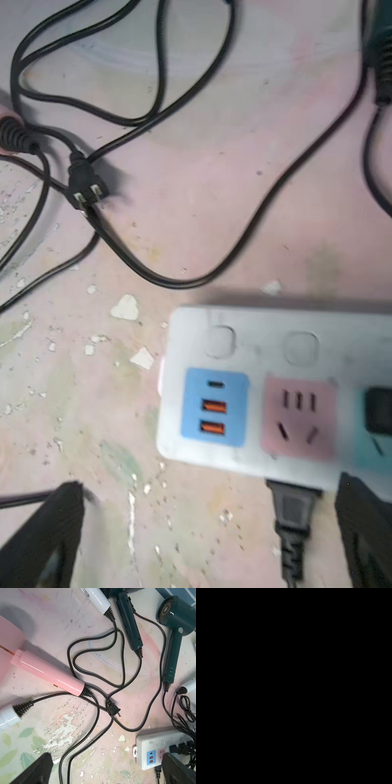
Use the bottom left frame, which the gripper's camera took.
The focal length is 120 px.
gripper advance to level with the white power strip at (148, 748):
15.2 cm
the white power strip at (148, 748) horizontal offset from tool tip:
right: 11.3 cm
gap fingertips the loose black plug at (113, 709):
19.5 cm
